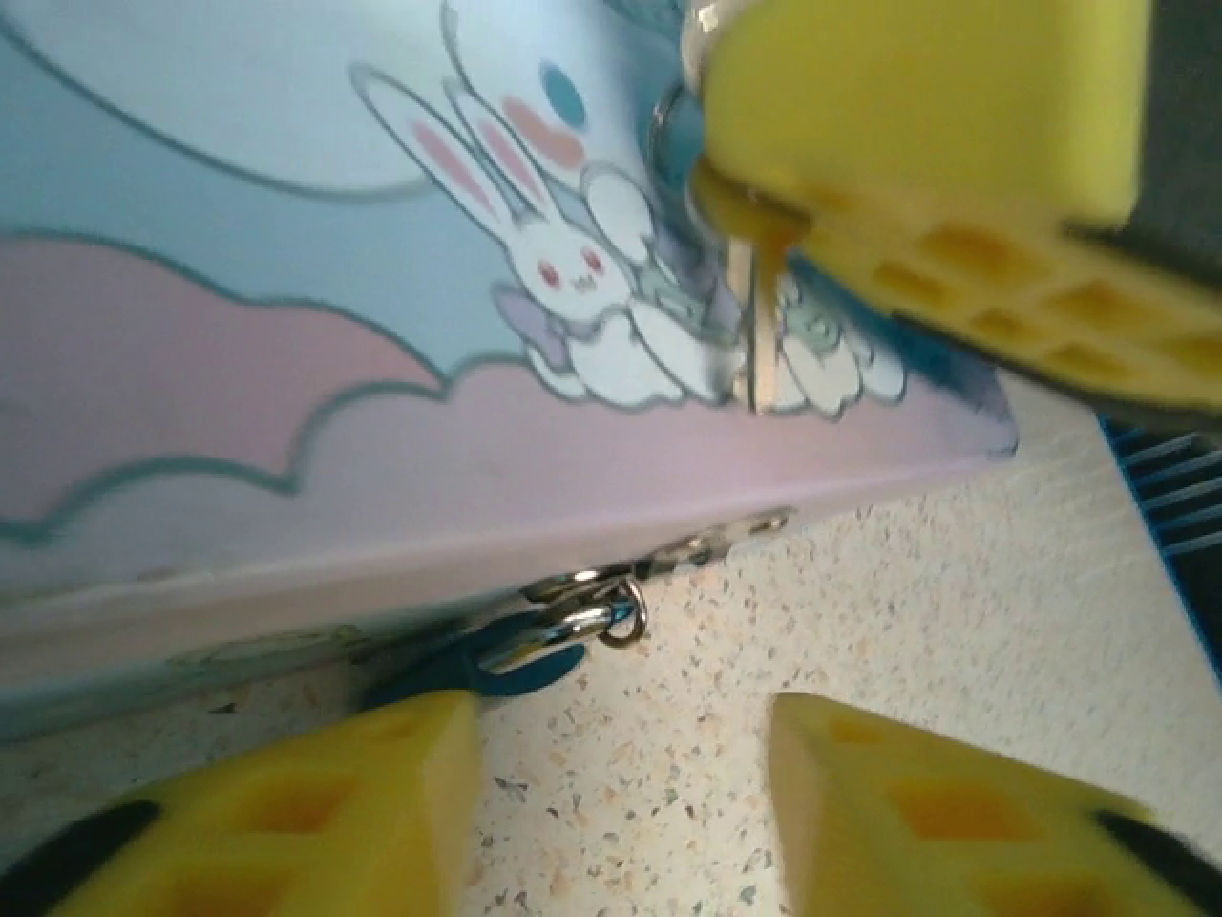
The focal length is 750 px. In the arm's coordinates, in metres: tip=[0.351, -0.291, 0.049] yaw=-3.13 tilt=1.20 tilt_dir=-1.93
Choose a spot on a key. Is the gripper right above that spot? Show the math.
Key: pixel (755, 335)
Where the gripper would land: (454, 773)
Gap right in the picture ≈ -0.019 m (measured in the arm's xy plane; from this camera angle, the point appears right of the landing spot)
Gap up in the picture ≈ 0.027 m
Picture right, in the arm's axes = (cos(yaw), sin(yaw)) = (cos(-3.13), sin(-3.13)) = (-1.000, -0.012)
Picture up, in the arm's axes = (-sin(yaw), cos(yaw)) = (0.012, -1.000)
Move = gap right * picture right + gap up * picture up = -0.019 * (-1.000, -0.012) + 0.027 * (0.012, -1.000) = (0.019, -0.027) m
Goal = tip + move = (0.351, -0.291) + (0.019, -0.027) = (0.370, -0.318) m
Distance to move = sqrt(0.019^2 + (-0.027)^2) = 0.033 m
Lined up (within 0.02 m)? 0.033 >= 0.02, so no
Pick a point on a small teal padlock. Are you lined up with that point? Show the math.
Small teal padlock: pixel (461, 665)
Where the gripper would land: (454, 773)
Gap right in the picture ≈ -0.007 m
Gap up in the picture ≈ 0.013 m
Picture right, in the arm's axes = (cos(yaw), sin(yaw)) = (cos(-3.13), sin(-3.13)) = (-1.000, -0.012)
Picture up, in the arm's axes = (-sin(yaw), cos(yaw)) = (0.012, -1.000)
Move = gap right * picture right + gap up * picture up = -0.007 * (-1.000, -0.012) + 0.013 * (0.012, -1.000) = (0.007, -0.013) m
Goal = tip + move = (0.351, -0.291) + (0.007, -0.013) = (0.358, -0.304) m
Distance to move = sqrt(0.007^2 + (-0.013)^2) = 0.015 m
Lined up (within 0.02 m)? 0.015 < 0.02, so yes
